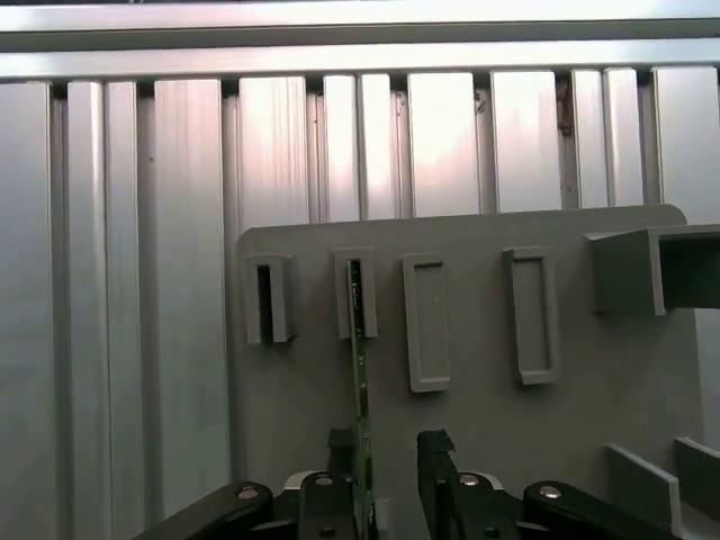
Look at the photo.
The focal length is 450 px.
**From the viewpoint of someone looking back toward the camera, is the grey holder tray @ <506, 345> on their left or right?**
left

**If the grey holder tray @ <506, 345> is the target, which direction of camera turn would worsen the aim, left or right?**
left

